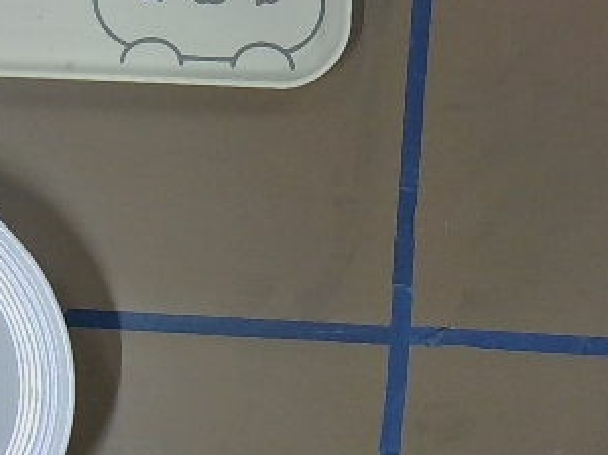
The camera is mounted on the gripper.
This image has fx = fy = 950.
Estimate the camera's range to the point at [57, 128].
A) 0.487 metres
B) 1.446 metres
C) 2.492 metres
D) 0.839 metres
A

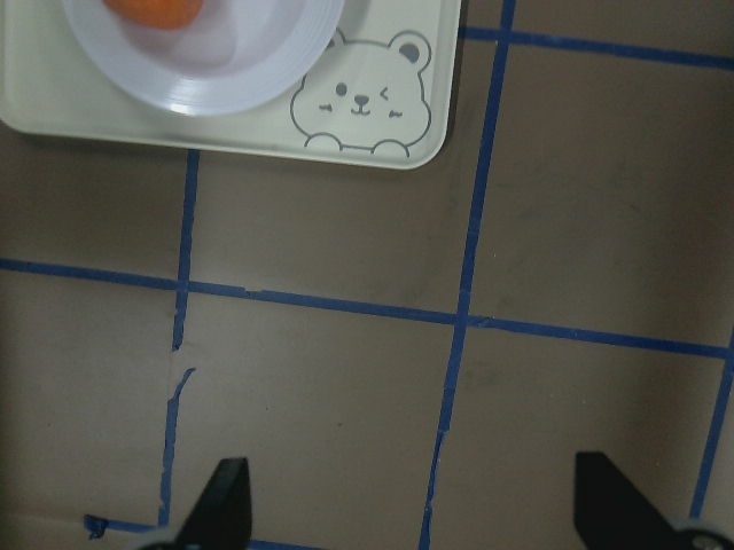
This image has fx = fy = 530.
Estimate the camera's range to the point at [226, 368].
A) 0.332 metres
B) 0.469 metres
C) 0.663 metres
B

